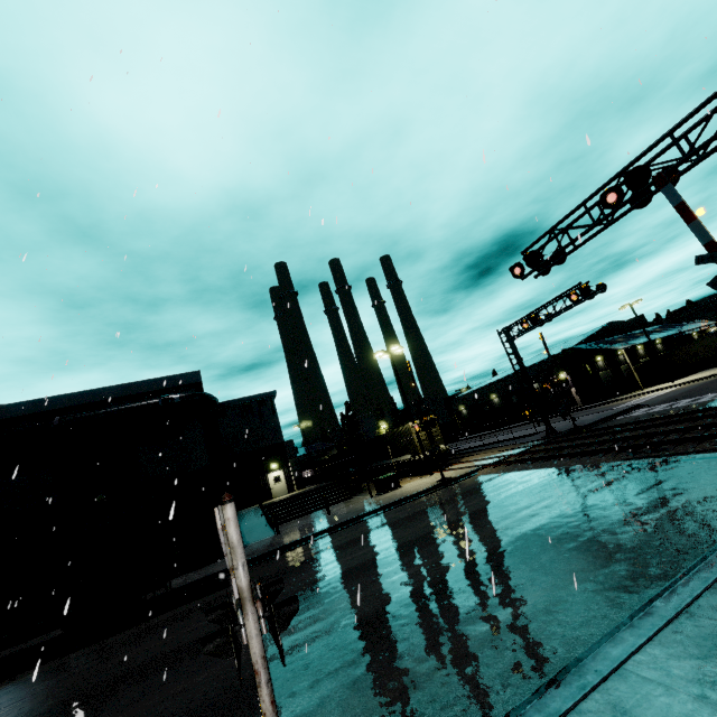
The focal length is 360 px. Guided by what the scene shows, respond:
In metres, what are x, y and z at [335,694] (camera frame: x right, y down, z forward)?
(-0.34, 4.97, 5.31)

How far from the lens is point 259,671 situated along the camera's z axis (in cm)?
258

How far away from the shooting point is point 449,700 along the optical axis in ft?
14.6

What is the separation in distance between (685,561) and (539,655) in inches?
124

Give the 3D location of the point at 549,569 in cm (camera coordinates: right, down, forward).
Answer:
(373, 412, 699)

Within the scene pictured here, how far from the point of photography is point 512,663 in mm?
4758

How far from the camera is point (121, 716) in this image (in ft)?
21.8

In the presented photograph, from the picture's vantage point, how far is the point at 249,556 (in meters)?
17.2

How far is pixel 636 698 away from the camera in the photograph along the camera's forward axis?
338 centimetres

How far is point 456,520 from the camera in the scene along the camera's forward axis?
12766 mm

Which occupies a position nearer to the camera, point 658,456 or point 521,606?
point 521,606

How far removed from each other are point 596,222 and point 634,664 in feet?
41.6

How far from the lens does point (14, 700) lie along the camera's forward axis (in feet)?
30.0

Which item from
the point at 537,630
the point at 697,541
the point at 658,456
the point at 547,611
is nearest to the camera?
the point at 537,630

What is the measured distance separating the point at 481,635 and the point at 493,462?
18341 mm

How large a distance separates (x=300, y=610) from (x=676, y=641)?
782 centimetres

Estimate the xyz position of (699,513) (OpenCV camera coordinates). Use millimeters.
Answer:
(6962, 3167, 7316)

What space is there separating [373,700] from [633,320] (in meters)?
69.2

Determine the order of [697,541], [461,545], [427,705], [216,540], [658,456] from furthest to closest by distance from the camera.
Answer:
[216,540]
[658,456]
[461,545]
[697,541]
[427,705]

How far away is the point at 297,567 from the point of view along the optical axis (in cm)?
1334

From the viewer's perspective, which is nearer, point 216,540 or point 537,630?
point 537,630

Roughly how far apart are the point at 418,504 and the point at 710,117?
1729cm

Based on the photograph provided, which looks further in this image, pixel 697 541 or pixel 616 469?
pixel 616 469
